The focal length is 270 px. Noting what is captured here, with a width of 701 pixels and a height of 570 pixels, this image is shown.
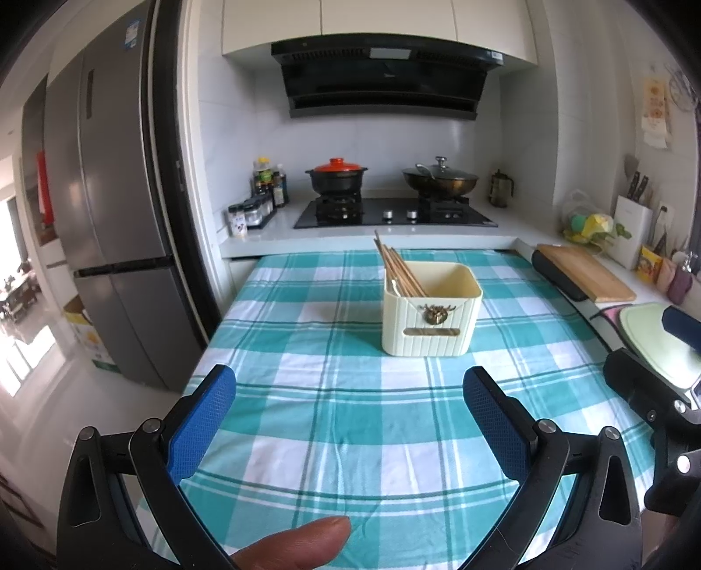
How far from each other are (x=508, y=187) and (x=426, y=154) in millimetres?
446

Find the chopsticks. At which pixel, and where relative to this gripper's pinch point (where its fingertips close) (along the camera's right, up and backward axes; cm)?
(400,274), offset (9.3, 6.4, -35.0)

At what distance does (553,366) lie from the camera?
39.0cm

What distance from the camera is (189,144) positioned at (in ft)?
1.979

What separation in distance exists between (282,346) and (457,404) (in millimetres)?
327

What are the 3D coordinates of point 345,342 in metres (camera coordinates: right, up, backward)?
(-0.006, -0.098, -0.502)

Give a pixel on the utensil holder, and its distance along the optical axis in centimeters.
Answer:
(431,314), 40.5 centimeters

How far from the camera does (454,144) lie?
115.1cm

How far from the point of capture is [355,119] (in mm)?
1114

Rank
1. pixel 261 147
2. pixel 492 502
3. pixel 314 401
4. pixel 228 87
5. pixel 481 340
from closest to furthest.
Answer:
pixel 492 502 → pixel 314 401 → pixel 481 340 → pixel 228 87 → pixel 261 147

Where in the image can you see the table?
(306,394)

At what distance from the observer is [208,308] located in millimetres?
893

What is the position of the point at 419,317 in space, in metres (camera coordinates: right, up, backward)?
(0.110, -0.043, -0.413)

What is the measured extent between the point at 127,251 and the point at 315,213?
0.786m

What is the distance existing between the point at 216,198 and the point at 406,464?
90.2 centimetres

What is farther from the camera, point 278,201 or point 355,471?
point 278,201

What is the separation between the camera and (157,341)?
100.4 centimetres

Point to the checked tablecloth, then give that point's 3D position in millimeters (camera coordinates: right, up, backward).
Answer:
(333, 394), at (-24, -162, -398)

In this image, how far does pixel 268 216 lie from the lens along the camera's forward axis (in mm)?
1040

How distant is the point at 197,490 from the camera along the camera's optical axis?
0.794 feet

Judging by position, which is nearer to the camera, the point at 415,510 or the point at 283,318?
the point at 415,510
